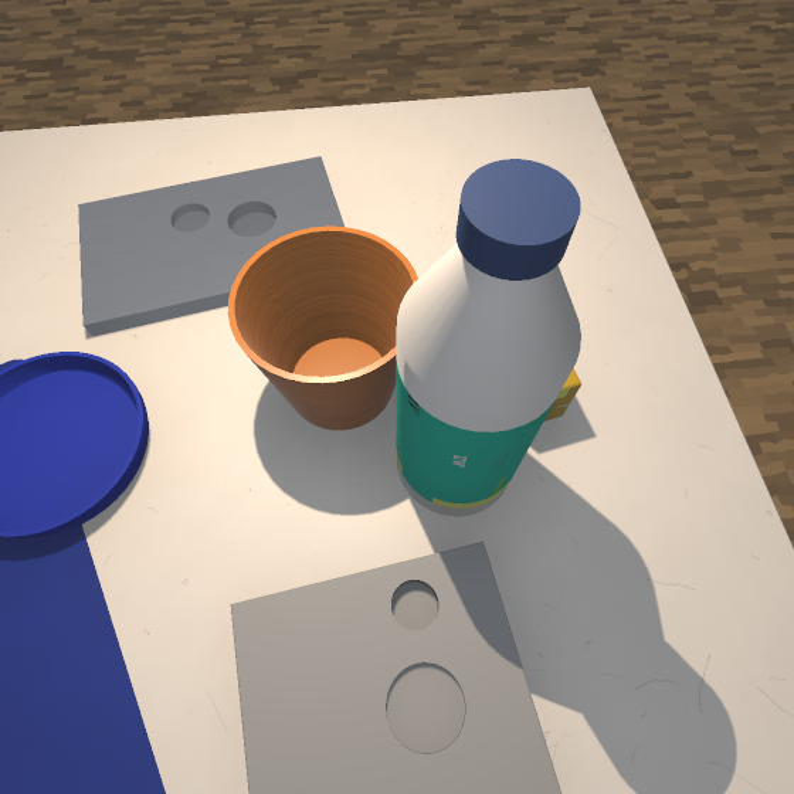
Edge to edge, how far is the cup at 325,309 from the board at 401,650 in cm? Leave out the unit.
7.6
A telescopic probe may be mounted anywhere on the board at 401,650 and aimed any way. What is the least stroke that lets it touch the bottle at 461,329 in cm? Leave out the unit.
1.7
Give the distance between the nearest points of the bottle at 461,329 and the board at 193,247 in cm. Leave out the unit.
10.8
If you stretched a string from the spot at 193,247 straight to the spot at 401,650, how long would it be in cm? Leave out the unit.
27.0
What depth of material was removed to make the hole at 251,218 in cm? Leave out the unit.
1.0
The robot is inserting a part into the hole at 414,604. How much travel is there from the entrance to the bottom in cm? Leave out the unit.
0.7
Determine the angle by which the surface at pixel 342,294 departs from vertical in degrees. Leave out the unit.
10
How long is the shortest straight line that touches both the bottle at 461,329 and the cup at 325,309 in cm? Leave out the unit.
0.4
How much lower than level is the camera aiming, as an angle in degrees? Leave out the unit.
63
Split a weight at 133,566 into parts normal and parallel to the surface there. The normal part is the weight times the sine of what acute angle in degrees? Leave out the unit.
90
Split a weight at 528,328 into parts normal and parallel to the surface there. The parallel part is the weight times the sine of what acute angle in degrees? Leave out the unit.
63
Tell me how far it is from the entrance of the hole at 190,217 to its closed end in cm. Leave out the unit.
0.7
